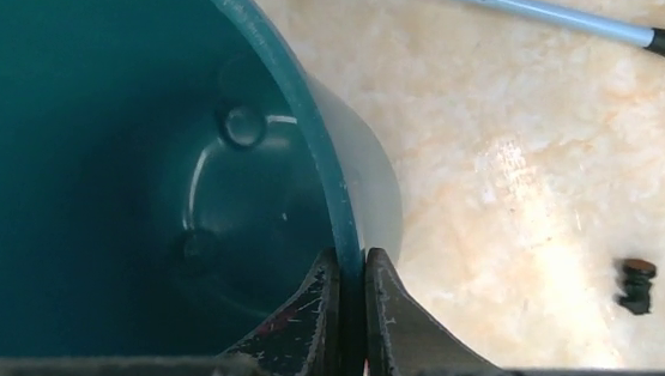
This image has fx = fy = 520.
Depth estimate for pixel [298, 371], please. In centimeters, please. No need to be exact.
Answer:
Approx. 7 cm
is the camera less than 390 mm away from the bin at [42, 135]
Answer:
Yes
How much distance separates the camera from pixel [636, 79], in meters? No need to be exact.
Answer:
Approx. 0.38 m
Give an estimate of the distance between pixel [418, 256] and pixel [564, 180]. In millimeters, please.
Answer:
Approx. 130 mm
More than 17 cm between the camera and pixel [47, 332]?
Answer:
Yes
